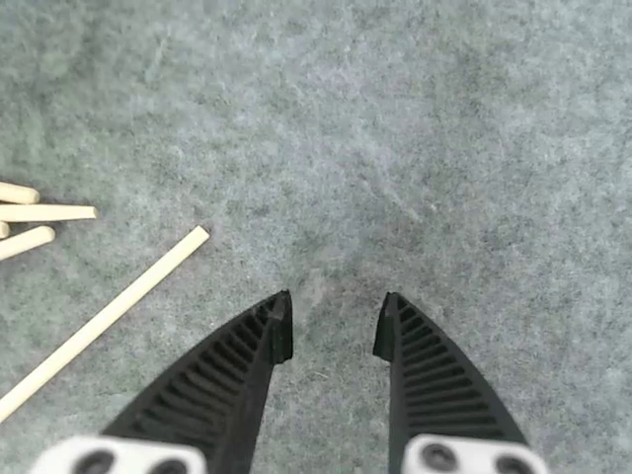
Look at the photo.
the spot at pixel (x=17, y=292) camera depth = 14.7 centimetres
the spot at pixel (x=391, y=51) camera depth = 17.1 centimetres
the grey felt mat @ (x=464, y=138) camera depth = 17.1 centimetres
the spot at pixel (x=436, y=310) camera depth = 16.4 centimetres
